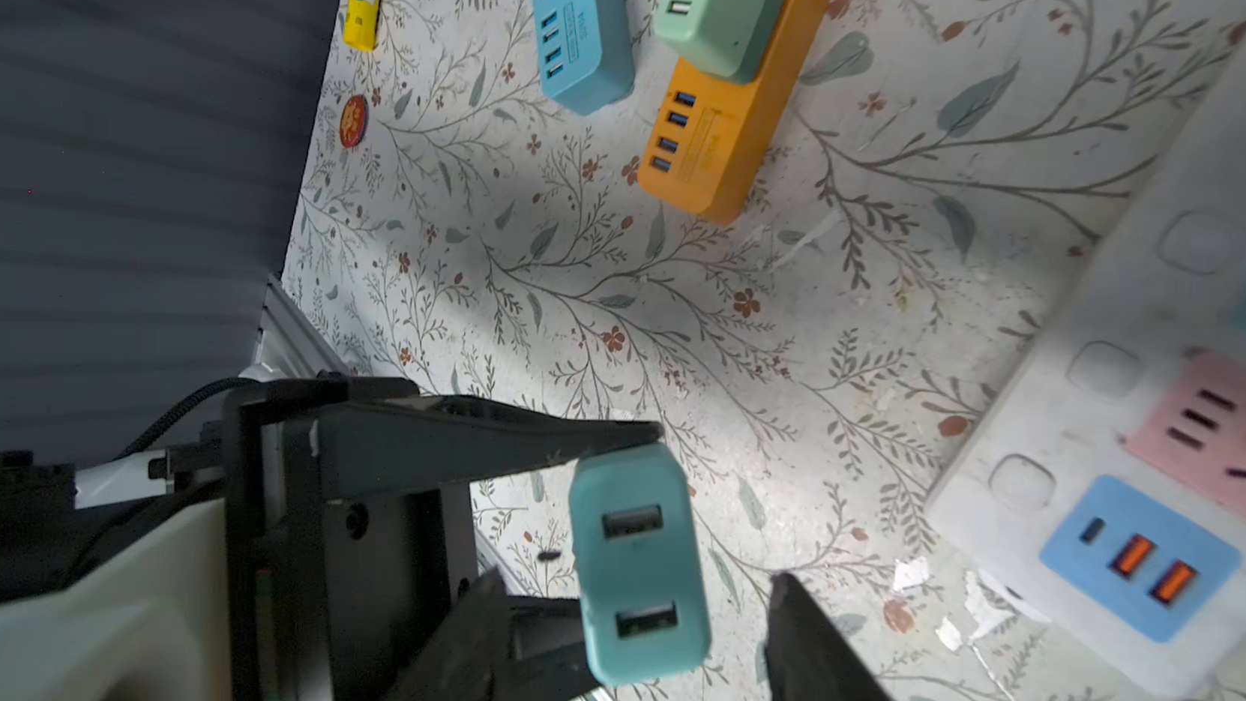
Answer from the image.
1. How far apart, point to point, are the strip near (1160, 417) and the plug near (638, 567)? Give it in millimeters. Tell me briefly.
The distance from the strip near (1160, 417) to the plug near (638, 567) is 163 millimeters.
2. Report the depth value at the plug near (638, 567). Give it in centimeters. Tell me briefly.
The plug near (638, 567) lies at roughly 10.2 centimeters from the camera.
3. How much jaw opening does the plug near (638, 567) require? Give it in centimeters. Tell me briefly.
The real-world width of the plug near (638, 567) is close to 2.5 centimeters.
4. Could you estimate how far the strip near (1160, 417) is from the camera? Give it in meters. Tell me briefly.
The camera sees the strip near (1160, 417) at a depth of 0.149 meters.
